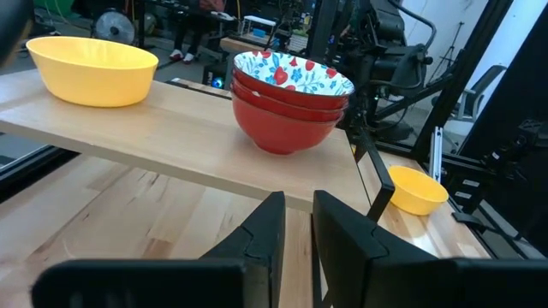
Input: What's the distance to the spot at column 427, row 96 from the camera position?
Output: 69.3 cm
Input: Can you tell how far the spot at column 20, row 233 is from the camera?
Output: 30.0 cm
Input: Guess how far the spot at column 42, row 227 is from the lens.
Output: 31.4 cm
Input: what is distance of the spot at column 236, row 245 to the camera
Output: 6.4 cm
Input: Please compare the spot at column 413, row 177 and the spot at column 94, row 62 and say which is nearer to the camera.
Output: the spot at column 94, row 62
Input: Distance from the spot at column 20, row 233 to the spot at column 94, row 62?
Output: 21.0 cm
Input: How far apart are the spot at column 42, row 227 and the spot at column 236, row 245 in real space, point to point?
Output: 36.5 cm
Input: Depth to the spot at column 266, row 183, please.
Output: 24.0 cm
